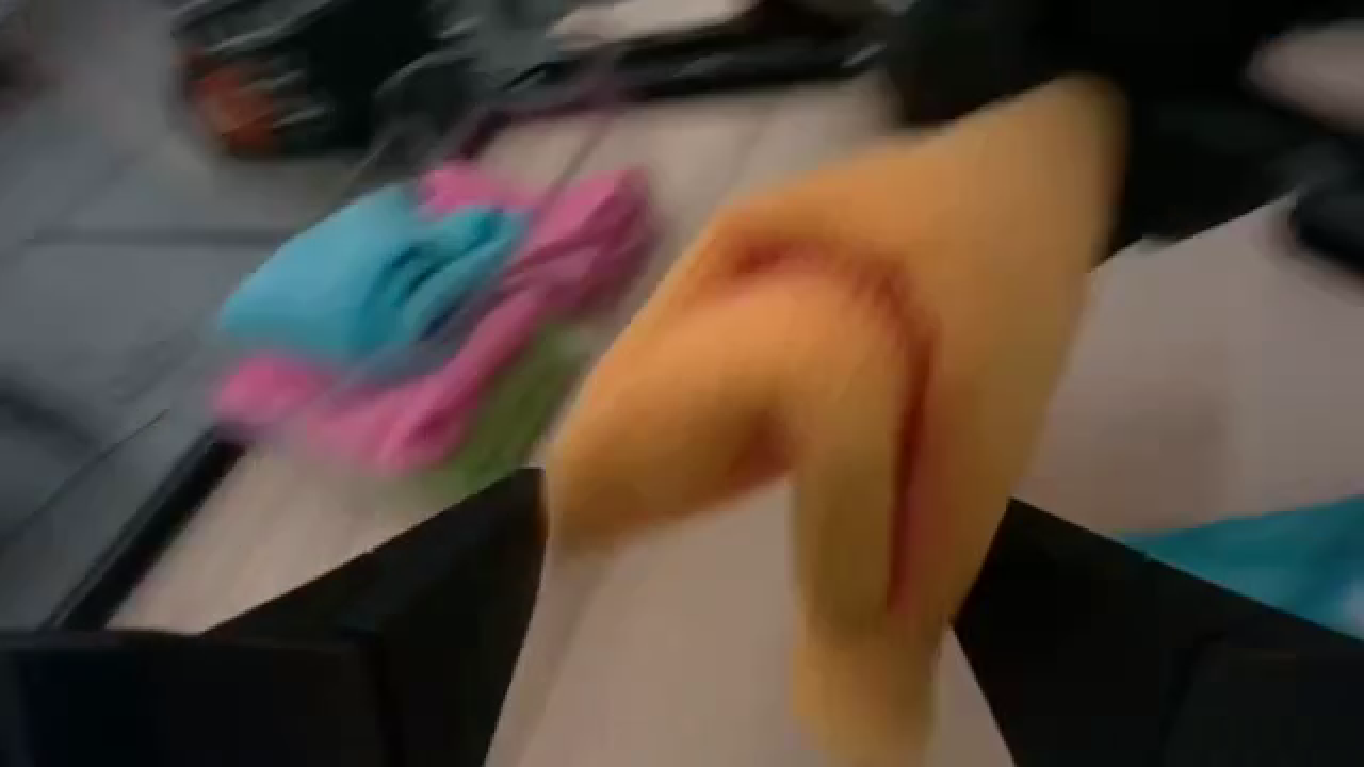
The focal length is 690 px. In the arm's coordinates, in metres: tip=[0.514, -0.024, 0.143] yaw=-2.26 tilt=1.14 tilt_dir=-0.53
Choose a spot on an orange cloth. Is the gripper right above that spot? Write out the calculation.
Orange cloth: pixel (836, 354)
Spot straight below the gripper: (872, 764)
Error right in the image ≈ 0.019 m, ignoring height (the point only appears left of the landing spot because of the viewpoint)
Error up in the image ≈ -0.007 m, ignoring height (the point only appears above the landing spot because of the viewpoint)
Image right, in the arm's axes = (cos(yaw), sin(yaw)) = (cos(-2.26), sin(-2.26)) = (-0.636, -0.772)
Image up, in the arm's axes = (-sin(yaw), cos(yaw)) = (0.772, -0.636)
Move = error right × image right + error up × image up = 0.019 × (-0.636, -0.772) + (-0.007) × (0.772, -0.636) = (-0.017, -0.010) m
Goal = tip + move = (0.514, -0.024) + (-0.017, -0.010) = (0.497, -0.034) m
Distance to move = √((-0.017)² + (-0.010)²) = 0.01972 m
Lined up (within 0.02 m)? 0.01972 < 0.02, so yes
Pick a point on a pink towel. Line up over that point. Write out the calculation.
Pink towel: pixel (395, 427)
Spot straight below the gripper: (872, 764)
Error right in the image ≈ -0.165 m
Error up in the image ≈ 0.125 m
Image right, in the arm's axes = (cos(yaw), sin(yaw)) = (cos(-2.26), sin(-2.26)) = (-0.636, -0.772)
Image up, in the arm's axes = (-sin(yaw), cos(yaw)) = (0.772, -0.636)
Move = error right × image right + error up × image up = -0.165 × (-0.636, -0.772) + 0.125 × (0.772, -0.636) = (0.201, 0.048) m
Goal = tip + move = (0.514, -0.024) + (0.201, 0.048) = (0.715, 0.024) m
Distance to move = √(0.201² + 0.048²) = 0.207 m
Lined up to begin with (within 0.02 m)? 0.207 ≥ 0.02, so no
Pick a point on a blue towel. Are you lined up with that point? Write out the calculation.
Blue towel: pixel (376, 273)
Spot straight below the gripper: (872, 764)
Error right in the image ≈ -0.159 m
Error up in the image ≈ 0.171 m
Image right, in the arm's axes = (cos(yaw), sin(yaw)) = (cos(-2.26), sin(-2.26)) = (-0.636, -0.772)
Image up, in the arm's axes = (-sin(yaw), cos(yaw)) = (0.772, -0.636)
Move = error right × image right + error up × image up = -0.159 × (-0.636, -0.772) + 0.171 × (0.772, -0.636) = (0.233, 0.014) m
Goal = tip + move = (0.514, -0.024) + (0.233, 0.014) = (0.747, -0.010) m
Distance to move = √(0.233² + 0.014²) = 0.233 m
Lined up (within 0.02 m)? 0.233 ≥ 0.02, so no
